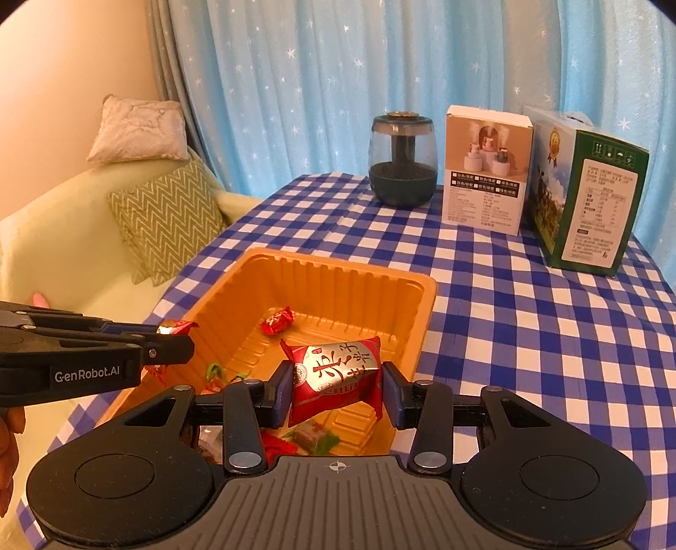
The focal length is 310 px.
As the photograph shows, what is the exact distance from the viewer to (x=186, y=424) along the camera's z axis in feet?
0.234

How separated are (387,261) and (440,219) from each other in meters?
0.157

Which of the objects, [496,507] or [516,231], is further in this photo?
[516,231]

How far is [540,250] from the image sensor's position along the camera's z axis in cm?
41.3

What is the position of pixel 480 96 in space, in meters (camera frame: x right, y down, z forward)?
(0.348, -0.480, 0.606)

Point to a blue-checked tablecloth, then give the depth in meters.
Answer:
(528, 330), 0.299 meters

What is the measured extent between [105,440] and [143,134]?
1.327 meters

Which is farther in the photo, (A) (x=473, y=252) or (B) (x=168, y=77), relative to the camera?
(B) (x=168, y=77)

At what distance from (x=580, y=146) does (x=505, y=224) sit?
0.640 feet

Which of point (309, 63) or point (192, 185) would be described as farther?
point (192, 185)

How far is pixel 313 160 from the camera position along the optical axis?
0.974m

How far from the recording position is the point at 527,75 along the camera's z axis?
41.8cm

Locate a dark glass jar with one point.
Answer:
(404, 159)

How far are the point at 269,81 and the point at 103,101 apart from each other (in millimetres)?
860

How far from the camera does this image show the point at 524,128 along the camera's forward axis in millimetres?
345

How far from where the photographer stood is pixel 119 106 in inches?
37.20

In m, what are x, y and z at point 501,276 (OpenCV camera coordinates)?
(0.213, -0.021, 0.372)

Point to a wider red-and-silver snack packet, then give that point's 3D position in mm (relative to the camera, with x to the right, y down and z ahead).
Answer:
(336, 377), at (0, 35, 128)

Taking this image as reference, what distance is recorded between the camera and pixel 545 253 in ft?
1.297

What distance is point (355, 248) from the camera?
1.480 ft
